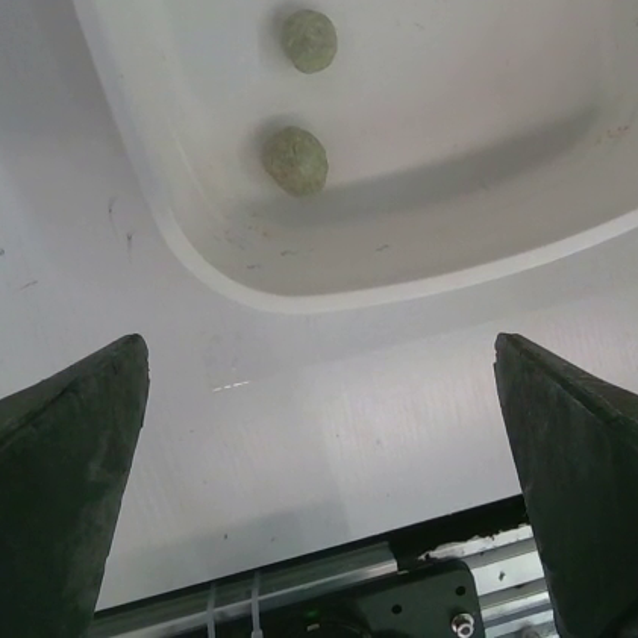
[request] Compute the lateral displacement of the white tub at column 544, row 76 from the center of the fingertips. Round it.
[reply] 12 cm right
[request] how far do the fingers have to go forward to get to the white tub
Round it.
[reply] 21 cm
